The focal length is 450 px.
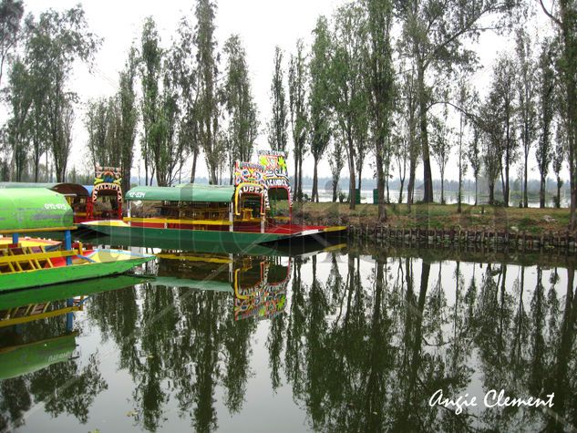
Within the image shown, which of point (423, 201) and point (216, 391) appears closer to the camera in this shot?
point (216, 391)

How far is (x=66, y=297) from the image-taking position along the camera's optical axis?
12836 millimetres

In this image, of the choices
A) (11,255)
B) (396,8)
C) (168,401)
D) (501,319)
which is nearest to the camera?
(168,401)

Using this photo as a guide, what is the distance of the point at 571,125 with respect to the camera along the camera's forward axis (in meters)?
22.4

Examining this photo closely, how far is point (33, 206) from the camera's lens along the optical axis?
1344 centimetres

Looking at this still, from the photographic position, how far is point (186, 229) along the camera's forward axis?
2492 cm

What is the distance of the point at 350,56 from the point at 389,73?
485 centimetres

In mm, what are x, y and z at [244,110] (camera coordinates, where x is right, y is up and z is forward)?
(-3663, 8853, 37875)

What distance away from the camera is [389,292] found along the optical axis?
13836 mm

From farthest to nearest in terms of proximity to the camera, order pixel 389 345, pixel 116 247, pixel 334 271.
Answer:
pixel 116 247 > pixel 334 271 > pixel 389 345

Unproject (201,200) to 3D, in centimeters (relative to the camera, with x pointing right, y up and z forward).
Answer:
(-459, 87, 2400)

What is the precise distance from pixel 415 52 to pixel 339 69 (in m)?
4.98

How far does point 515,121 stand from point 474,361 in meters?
26.7

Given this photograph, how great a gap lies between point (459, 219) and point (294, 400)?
73.8 ft

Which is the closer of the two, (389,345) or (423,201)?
(389,345)

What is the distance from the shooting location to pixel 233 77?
36250 millimetres

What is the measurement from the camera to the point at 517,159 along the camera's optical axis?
32.1m

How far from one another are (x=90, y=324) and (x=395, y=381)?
6.99m

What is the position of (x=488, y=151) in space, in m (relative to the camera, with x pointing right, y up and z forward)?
(14.76, 4.78, 33.44)

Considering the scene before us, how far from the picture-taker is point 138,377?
7.65 meters

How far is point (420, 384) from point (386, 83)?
22.6 metres

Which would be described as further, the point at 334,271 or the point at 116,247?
the point at 116,247
